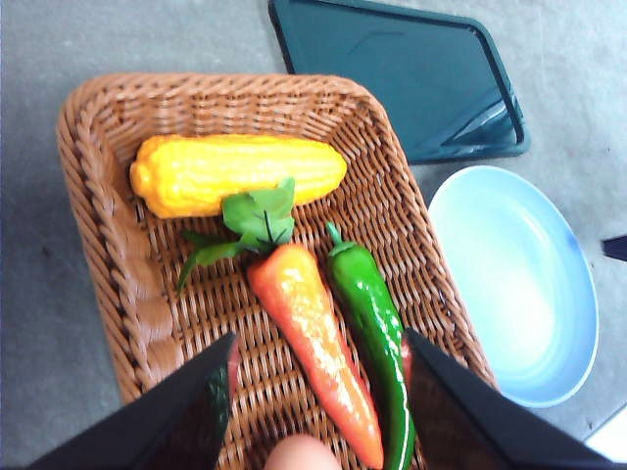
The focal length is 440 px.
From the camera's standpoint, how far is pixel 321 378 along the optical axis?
255 millimetres

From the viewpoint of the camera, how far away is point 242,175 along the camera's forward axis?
0.793 feet

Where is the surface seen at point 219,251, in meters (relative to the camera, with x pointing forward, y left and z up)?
(0.236, 0.056, -0.009)

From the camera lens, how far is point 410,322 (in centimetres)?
29.4

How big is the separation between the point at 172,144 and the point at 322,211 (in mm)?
123

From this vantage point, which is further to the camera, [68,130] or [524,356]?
[524,356]

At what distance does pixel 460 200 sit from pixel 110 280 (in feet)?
0.996

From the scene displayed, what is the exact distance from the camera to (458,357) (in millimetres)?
279

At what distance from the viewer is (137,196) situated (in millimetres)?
253

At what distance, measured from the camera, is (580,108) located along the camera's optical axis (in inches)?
22.49

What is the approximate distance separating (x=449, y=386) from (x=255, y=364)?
0.621ft

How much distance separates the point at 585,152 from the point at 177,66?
0.476 meters

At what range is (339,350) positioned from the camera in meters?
0.261

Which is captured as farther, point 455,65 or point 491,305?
point 455,65

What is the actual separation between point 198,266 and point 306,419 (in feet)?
0.369

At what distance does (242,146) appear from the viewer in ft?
0.813

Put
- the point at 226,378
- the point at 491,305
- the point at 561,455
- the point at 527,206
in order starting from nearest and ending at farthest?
the point at 561,455 → the point at 226,378 → the point at 491,305 → the point at 527,206

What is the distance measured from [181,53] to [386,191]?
17.5 centimetres

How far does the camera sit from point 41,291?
23.1cm

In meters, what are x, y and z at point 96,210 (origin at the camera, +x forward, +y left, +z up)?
(0.195, 0.100, 0.011)

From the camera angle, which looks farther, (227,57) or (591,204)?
(591,204)

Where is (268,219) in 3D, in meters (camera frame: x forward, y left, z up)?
(0.255, 0.033, 0.008)

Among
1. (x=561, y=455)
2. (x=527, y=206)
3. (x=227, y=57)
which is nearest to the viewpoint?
(x=561, y=455)
